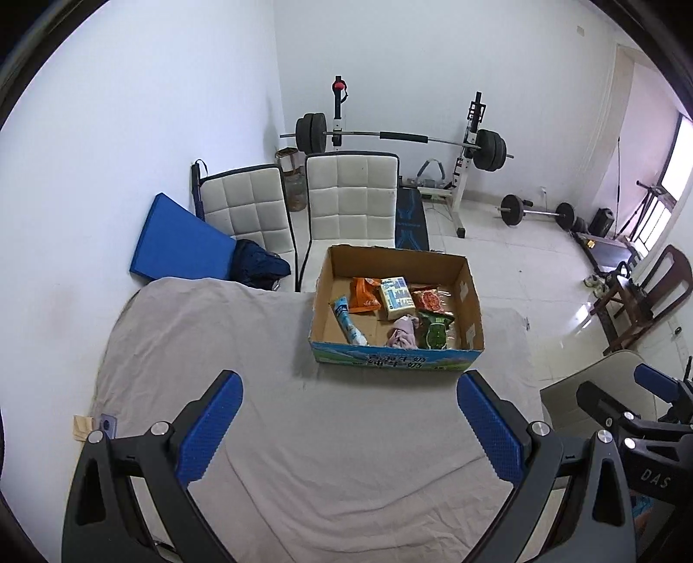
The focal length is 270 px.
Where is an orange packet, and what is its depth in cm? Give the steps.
Pixel: (364, 299)
Opposite edges: (364, 278), (364, 312)
Span in the image = 312 − 278 = 34 px
Actual span ≈ 7.9 cm
Depth = focal length × actual span / span in the image = 270 × 7.9 / 34 = 62.7 cm
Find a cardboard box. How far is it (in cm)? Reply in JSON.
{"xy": [345, 263], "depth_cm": 66.0}
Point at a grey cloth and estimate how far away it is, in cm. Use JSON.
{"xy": [333, 462], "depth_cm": 43.3}
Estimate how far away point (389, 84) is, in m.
1.55
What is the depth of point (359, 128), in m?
1.88
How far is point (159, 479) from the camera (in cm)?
4.6
